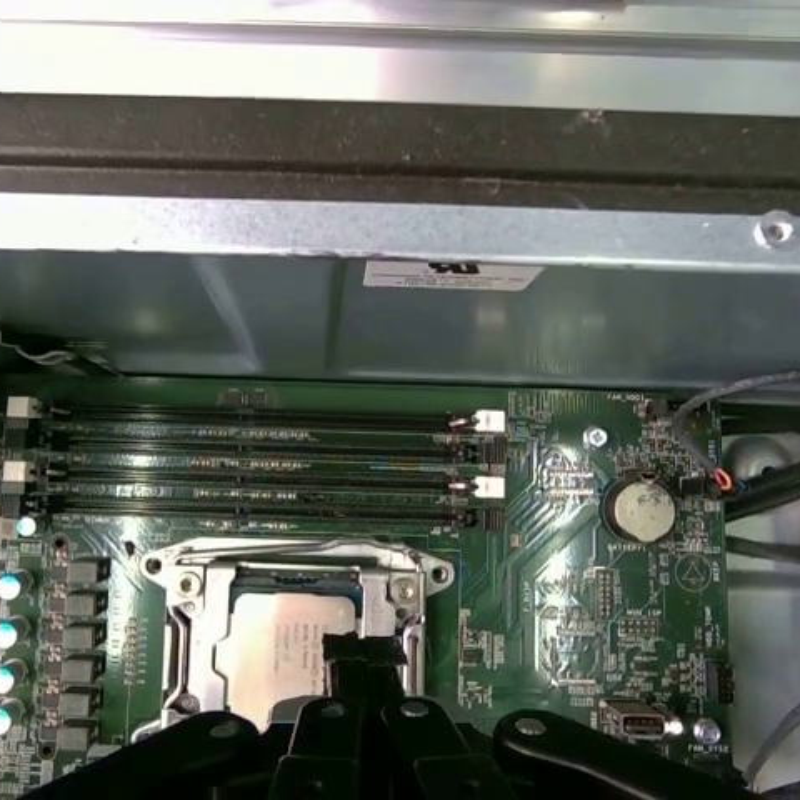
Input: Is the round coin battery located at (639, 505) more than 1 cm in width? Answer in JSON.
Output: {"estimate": true}
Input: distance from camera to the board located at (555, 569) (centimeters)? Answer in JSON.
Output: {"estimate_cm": 21.7}
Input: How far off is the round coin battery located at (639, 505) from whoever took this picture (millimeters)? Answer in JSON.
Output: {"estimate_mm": 214}
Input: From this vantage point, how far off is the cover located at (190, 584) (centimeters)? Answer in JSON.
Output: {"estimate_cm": 21.1}
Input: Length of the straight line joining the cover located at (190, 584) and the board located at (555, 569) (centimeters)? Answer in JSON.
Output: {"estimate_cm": 12.0}
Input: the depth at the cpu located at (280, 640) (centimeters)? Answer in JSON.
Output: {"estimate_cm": 20.7}
